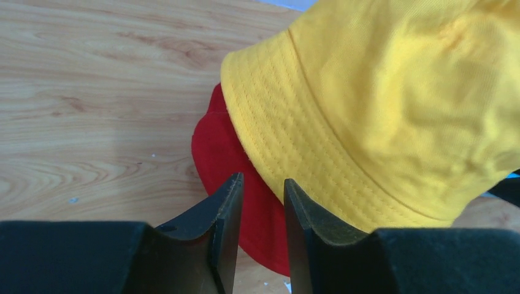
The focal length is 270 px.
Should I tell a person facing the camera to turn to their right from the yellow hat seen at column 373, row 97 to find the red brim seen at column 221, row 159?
Yes
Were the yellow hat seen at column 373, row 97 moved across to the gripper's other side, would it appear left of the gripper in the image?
Yes
